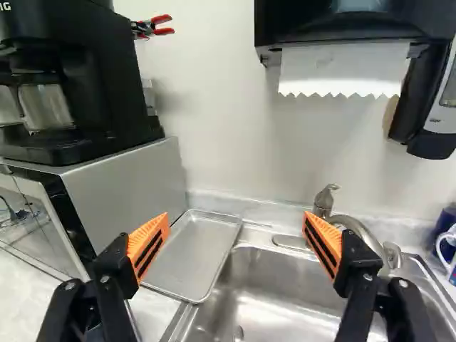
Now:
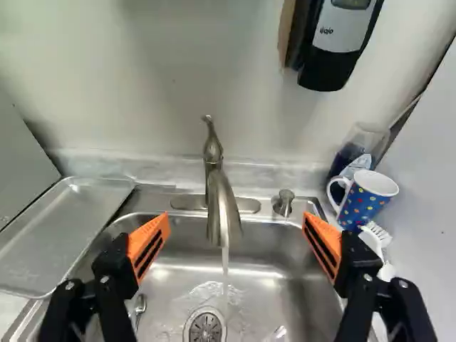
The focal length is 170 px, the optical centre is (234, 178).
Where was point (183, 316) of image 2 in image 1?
out of view
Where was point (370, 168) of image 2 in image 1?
out of view
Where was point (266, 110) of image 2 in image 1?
[367, 169]
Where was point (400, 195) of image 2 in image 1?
out of view
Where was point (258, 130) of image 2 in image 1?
[357, 185]
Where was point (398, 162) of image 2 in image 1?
out of view
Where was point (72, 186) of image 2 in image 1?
[193, 216]
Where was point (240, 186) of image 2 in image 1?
hidden
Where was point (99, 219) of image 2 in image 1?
[219, 245]
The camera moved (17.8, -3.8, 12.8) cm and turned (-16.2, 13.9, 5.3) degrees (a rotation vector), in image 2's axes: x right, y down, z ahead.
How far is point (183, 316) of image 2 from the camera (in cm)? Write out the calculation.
Same point in image 1: out of view, so can't triangulate
Depth ≈ 46.5 cm
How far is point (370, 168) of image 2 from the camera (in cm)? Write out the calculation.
Same point in image 1: out of view, so can't triangulate
Depth ≈ 42.6 cm
